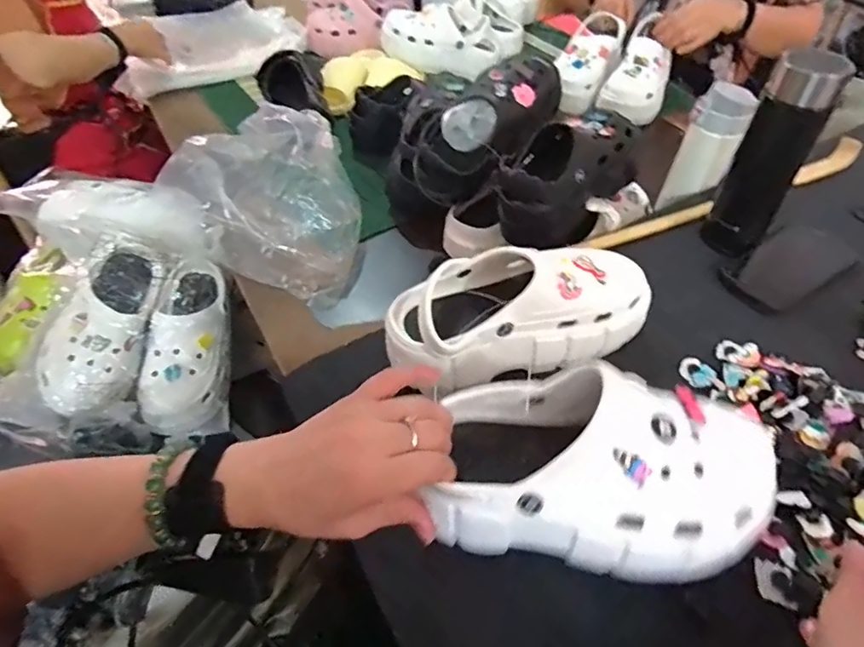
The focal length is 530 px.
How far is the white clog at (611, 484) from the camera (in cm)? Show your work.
Edges: (441, 403), (776, 464)
Actual size across the line of sight ≈ 22.9 cm
Size in pixels = sqrt((776 - 441)^2 + (464 - 403)^2) = 341 px
Depth = focal length * actual size / size in pixels = 530 * 22.9 / 341 = 35.6 cm
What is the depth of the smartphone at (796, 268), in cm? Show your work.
Edges: (740, 299), (835, 235)
Actual size across the line of sight ≈ 13.1 cm
Size in pixels = sqrt((835 - 740)^2 + (299 - 235)^2) = 115 px
Depth = focal length * actual size / size in pixels = 530 * 13.1 / 115 = 60.4 cm
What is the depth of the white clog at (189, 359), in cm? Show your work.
Edges: (188, 261), (181, 436)
Actual size across the line of sight ≈ 25.7 cm
Size in pixels = sqrt((188 - 181)^2 + (436 - 261)^2) = 175 px
Depth = focal length * actual size / size in pixels = 530 * 25.7 / 175 = 77.8 cm
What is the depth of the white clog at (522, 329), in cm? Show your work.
Edges: (385, 340), (649, 285)
Actual size across the line of sight ≈ 25.5 cm
Size in pixels = sqrt((649 - 385)^2 + (340 - 285)^2) = 270 px
Depth = focal length * actual size / size in pixels = 530 * 25.5 / 270 = 50.1 cm
